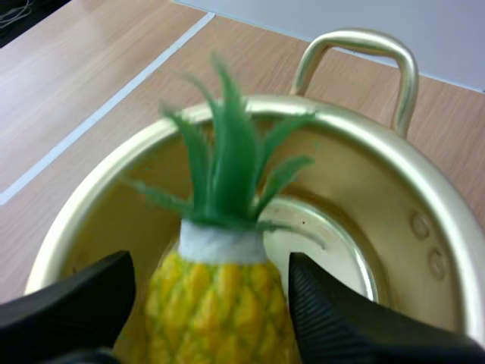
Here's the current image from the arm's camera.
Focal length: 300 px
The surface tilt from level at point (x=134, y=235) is 82°.
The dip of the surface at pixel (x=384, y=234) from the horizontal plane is 82°.
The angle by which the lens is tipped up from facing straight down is 32°.
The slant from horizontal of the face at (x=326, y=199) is 82°.
